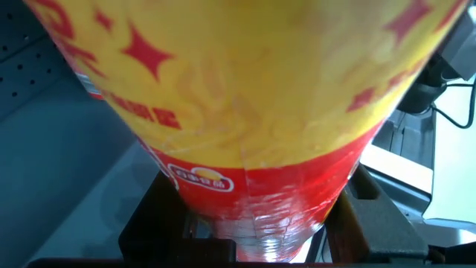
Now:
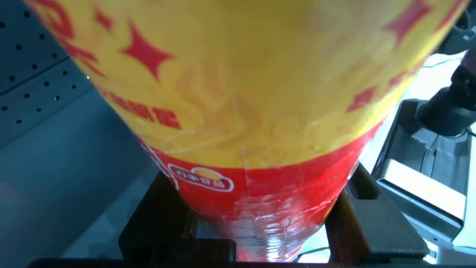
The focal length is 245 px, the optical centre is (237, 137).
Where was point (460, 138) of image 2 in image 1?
[425, 115]
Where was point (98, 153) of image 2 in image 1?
[49, 165]
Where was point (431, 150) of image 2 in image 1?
[400, 129]
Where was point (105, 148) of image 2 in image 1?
[57, 159]
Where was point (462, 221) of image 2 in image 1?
[431, 195]
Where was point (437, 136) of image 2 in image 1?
[404, 114]
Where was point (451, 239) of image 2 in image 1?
[421, 213]
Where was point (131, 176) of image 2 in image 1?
[88, 187]
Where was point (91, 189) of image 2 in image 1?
[43, 205]
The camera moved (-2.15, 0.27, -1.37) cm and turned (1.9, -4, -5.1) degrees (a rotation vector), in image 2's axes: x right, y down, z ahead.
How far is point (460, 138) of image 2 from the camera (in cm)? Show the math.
Match in image 1: (425, 115)
Lens distortion: small
With the camera's turn undone = (425, 115) rotated by (-1.9, 4, 5.1) degrees = (454, 141)
Shift in x = 454 - 460 = -6 px, too small to triangulate
Depth ~ 42.7 cm
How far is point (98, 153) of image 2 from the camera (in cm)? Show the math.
Match in image 1: (49, 165)
Lens distortion: small
With the camera's turn undone = (49, 165) rotated by (-1.9, 4, 5.1) degrees = (72, 156)
Shift in x = 72 - 98 = -26 px
Pixels from centre = 72 - 237 = -165 px
Depth = (focal length * move right - pixels from centre * move ahead) / shift = (245 * (-2.15) - (-165) * (-1.37)) / (-26) = (-526.75 - 226.05) / (-26) = -752.8 / (-26) = 29.0 cm
